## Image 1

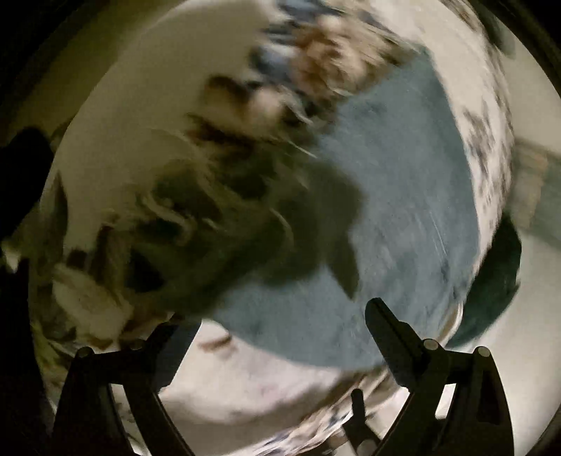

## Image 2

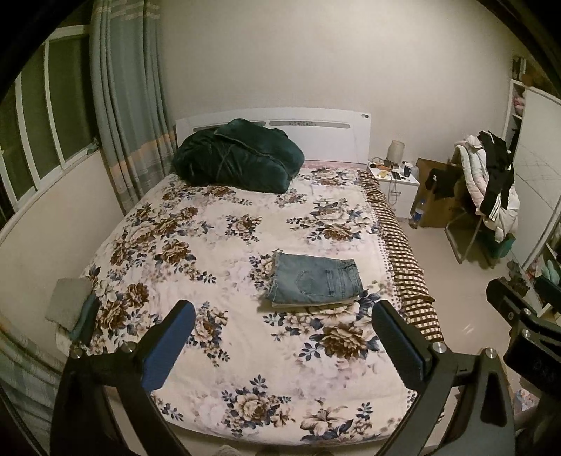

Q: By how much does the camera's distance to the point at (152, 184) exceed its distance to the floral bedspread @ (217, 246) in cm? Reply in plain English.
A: 72.3 cm farther.
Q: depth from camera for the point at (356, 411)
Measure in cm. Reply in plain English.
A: The point at (356, 411) sits about 47.1 cm away.
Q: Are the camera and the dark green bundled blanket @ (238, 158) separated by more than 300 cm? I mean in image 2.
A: No.
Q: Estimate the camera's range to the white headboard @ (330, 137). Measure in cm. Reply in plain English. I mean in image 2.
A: Roughly 173.9 cm from the viewpoint.
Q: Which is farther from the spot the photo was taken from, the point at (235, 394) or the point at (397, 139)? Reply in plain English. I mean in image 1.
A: The more distant is the point at (235, 394).
